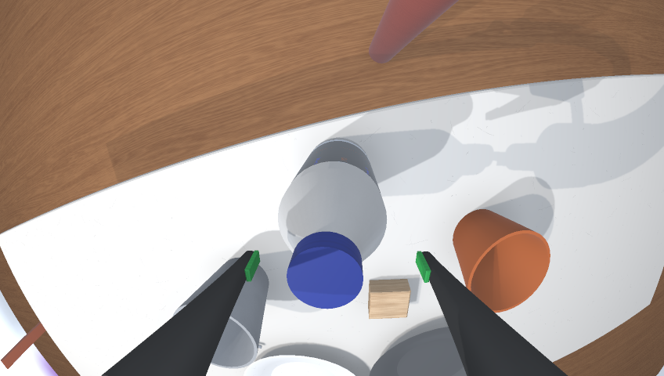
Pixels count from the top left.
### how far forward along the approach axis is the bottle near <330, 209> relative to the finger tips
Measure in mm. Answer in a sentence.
Counting only the direction the gripper points, the bottle near <330, 209> is ahead of the jaw tips by 11 millimeters.

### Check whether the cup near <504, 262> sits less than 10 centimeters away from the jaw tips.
No.

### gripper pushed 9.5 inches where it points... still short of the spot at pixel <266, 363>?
No.

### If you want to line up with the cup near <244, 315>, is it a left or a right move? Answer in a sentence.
To line up with the cup near <244, 315>, the gripper must shift left.

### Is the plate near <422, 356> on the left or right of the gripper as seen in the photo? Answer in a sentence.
Aligning the TCP with the plate near <422, 356> requires a shift to the right.

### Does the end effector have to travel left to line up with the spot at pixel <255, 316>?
Yes.

